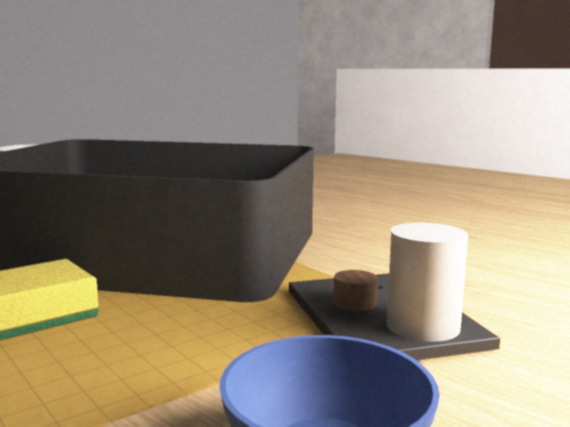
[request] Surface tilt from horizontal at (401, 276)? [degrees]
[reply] approximately 90 degrees
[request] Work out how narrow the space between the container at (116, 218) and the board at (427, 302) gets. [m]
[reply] approximately 0.010 m
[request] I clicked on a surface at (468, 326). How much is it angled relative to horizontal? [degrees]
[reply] approximately 0 degrees
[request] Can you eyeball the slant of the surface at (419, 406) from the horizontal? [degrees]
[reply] approximately 69 degrees
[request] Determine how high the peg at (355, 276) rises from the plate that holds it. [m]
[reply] approximately 0.022 m
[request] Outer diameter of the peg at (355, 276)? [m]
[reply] approximately 0.034 m
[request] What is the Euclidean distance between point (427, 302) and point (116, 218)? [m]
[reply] approximately 0.260 m
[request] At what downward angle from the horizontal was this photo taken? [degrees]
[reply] approximately 13 degrees
